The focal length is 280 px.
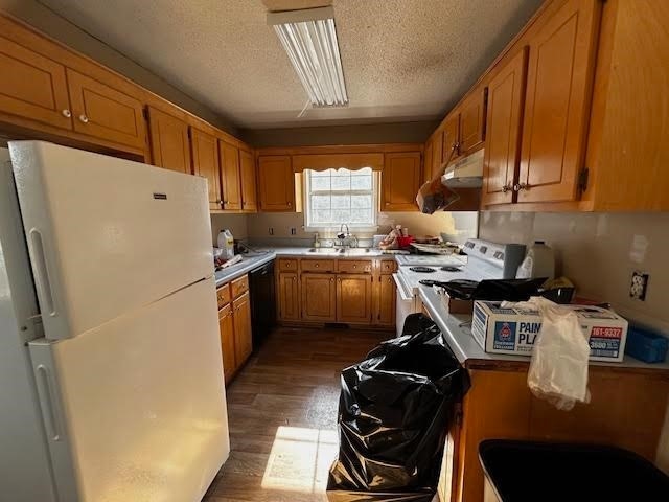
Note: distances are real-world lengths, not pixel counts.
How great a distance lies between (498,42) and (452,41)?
11.6 inches

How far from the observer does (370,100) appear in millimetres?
2688

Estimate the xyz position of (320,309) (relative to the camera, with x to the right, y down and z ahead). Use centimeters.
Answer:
(-16, 68, 329)

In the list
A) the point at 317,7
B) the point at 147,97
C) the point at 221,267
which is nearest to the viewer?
the point at 317,7

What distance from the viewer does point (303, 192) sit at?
12.5 ft

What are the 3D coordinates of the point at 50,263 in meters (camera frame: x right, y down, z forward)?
(-0.72, 0.03, 0.71)

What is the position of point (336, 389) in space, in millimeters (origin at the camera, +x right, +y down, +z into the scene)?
(12, 1094, 2227)

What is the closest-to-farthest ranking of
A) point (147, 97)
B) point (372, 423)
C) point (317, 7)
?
point (372, 423) < point (317, 7) < point (147, 97)

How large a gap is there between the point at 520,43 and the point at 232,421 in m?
2.67

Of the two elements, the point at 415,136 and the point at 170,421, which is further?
the point at 415,136

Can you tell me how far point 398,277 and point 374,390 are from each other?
4.89 ft

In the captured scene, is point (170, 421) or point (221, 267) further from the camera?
point (221, 267)

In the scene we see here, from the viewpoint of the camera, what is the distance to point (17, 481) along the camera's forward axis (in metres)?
0.86

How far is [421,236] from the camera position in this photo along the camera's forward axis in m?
3.60

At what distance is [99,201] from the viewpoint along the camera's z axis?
2.67 feet

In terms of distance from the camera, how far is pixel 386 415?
0.98 m

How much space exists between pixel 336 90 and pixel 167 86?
1368 millimetres

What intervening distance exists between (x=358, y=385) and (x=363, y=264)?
7.02ft

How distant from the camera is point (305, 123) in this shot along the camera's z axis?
11.4 feet

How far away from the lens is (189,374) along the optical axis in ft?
4.08

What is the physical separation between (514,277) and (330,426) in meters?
1.49

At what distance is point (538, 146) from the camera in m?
1.14

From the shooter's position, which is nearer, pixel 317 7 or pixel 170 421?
pixel 170 421
